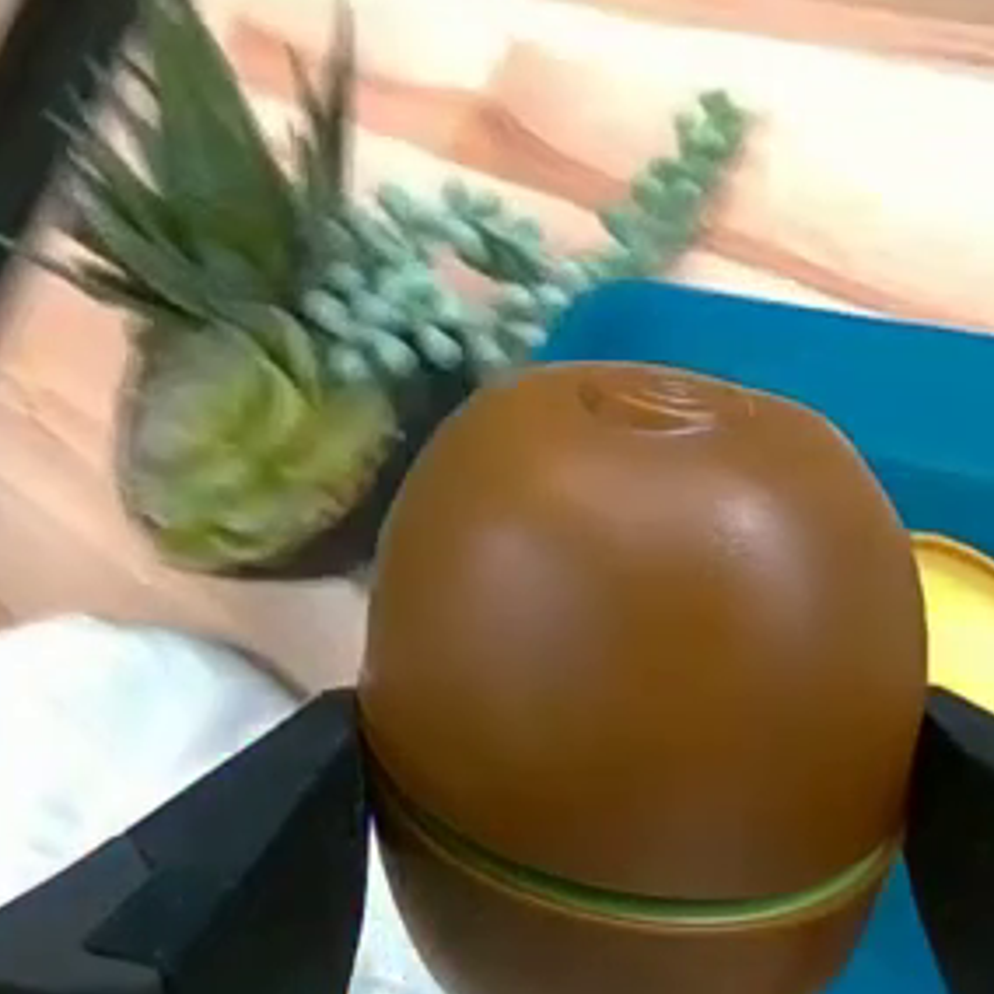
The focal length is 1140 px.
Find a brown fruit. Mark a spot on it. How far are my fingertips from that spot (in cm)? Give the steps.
Where the fingertips would meet: pixel (651, 738), depth: about 10.9 cm
Brown fruit: pixel (645, 649), depth: about 8.4 cm
Forward = object depth - fingertip depth = 8.4 - 10.9 = -2.5 cm
Right of the fingertips: about -0.3 cm
Down from the fingertips: about -1.1 cm
Straight-line distance = sqrt(forward^2 + right^2 + down^2) = sqrt((-2.5)^2 + (-0.3)^2 + (-1.1)^2) = 2.7 cm
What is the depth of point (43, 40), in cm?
47.7
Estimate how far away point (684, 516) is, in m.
0.085
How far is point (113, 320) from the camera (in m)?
0.426
